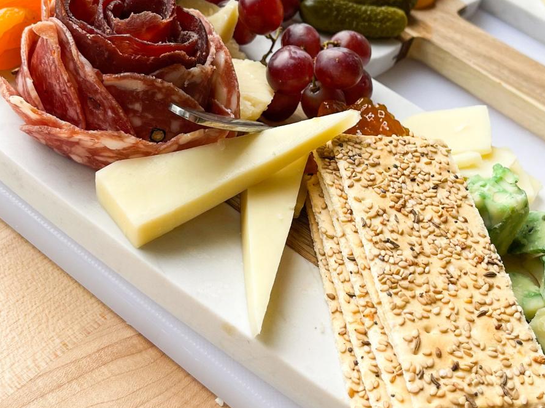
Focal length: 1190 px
Based on this photo, what's the distance between the bunch of red grapes at <297, 49> and the sliced yellow cheese at <204, 176>? Reply in plain English. A string stretched from the bunch of red grapes at <297, 49> to the sliced yellow cheese at <204, 176> would measure 8.4 centimetres.
How far is the point at <122, 34> located from the point at <363, 253>? Reply in plain English. Taking depth into account, the point at <122, 34> and the point at <363, 253> are 12.0 centimetres apart.
What is the depth value of the sliced yellow cheese at <204, 176>? Reply in plain English. The sliced yellow cheese at <204, 176> appears at a camera distance of 44.6 centimetres.
distance from the point at <80, 54> to the point at <54, 315>? Reply in plain English. The Euclidean distance from the point at <80, 54> to the point at <54, 315> measures 9.6 centimetres.
From the camera, how far is the bunch of red grapes at <297, 49>? Reply in plain English. The z-distance from the camera to the bunch of red grapes at <297, 49> is 50.5 centimetres.
Tell me the distance between the camera and the point at <363, 253>. Reply in plain English. From where the picture was taken, the point at <363, 253> is about 43.6 centimetres away.
